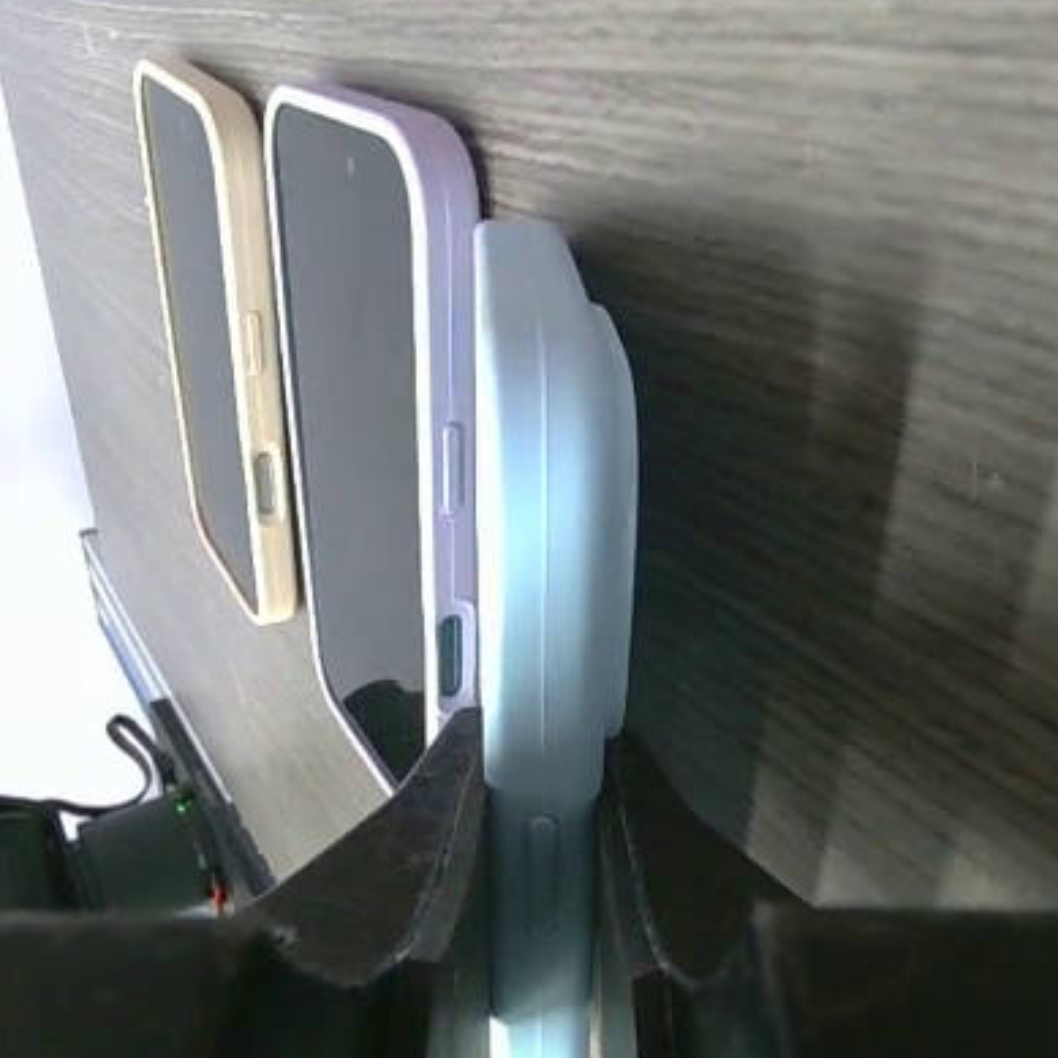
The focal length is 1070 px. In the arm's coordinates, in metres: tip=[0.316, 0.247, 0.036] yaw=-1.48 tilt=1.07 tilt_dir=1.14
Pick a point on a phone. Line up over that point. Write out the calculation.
Phone: at (197, 123)
Where the gripper would land: (683, 698)
Error right in the image: about -0.174 m
Error up in the image: about 0.080 m
Image right, in the arm's axes = (cos(yaw), sin(yaw)) = (cos(-1.48), sin(-1.48)) = (0.091, -0.996)
Image up, in the arm's axes = (-sin(yaw), cos(yaw)) = (0.996, 0.091)
Move = error right * image right + error up * image up = -0.174 * (0.091, -0.996) + 0.080 * (0.996, 0.091) = (0.064, 0.181) m
New position = tip + move = (0.316, 0.247) + (0.064, 0.181) = (0.380, 0.428) m
Length of the move = sqrt(0.064^2 + 0.181^2) = 0.192 m
Lined up already (within 0.02 m)? 0.192 >= 0.02, so no
